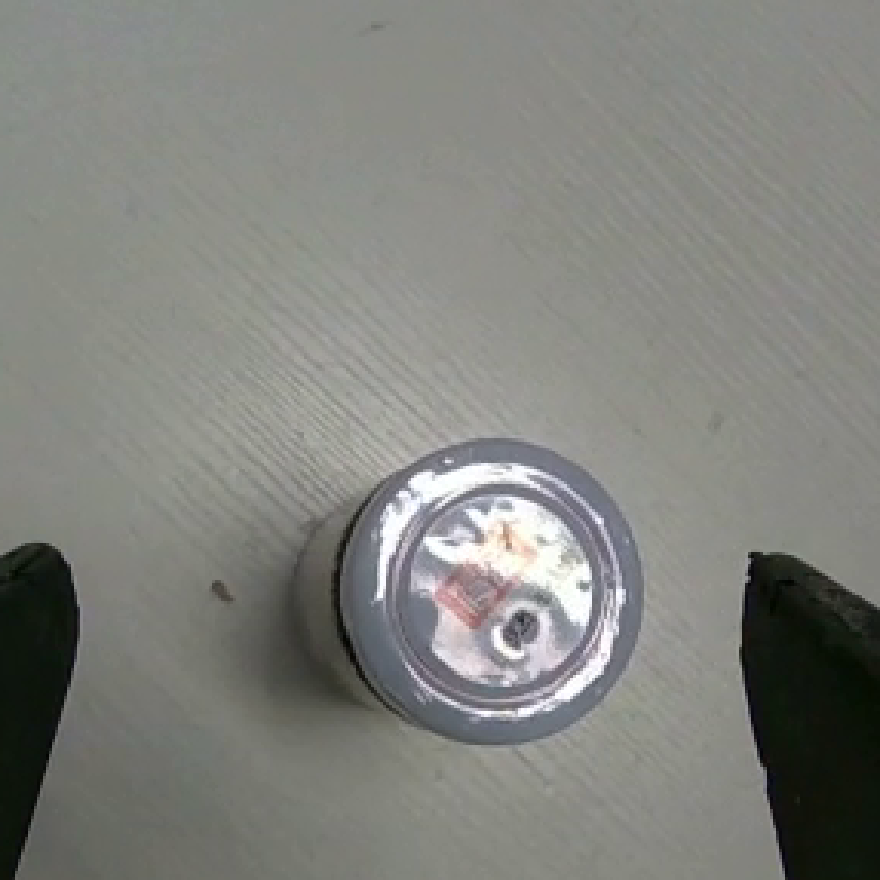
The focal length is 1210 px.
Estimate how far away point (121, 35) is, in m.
0.333
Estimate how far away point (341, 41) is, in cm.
34.8
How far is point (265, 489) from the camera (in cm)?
32.5
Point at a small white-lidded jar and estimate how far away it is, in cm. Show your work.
Pixel: (473, 596)
Edge pixels: (397, 476), (560, 728)
Apparent size = sqrt((560 - 397)^2 + (728 - 476)^2) = 300 px
True size ≈ 6.0 cm
Depth = focal length * true size / apparent size = 1210 * 6.0 / 300 = 24.2 cm
